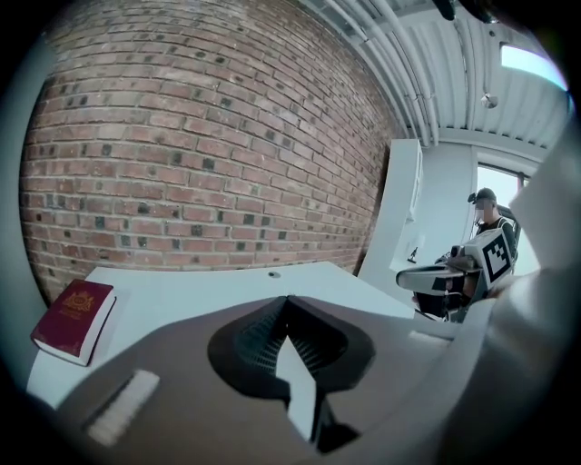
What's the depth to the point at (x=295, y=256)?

Roughly 74.5 centimeters

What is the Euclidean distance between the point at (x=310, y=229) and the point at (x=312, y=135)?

Roughly 48.4 centimeters

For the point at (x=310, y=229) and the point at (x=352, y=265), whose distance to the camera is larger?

The point at (x=352, y=265)

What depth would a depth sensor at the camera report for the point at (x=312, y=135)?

Roughly 58.0 centimeters

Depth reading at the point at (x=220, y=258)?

Roughly 50.9 centimeters

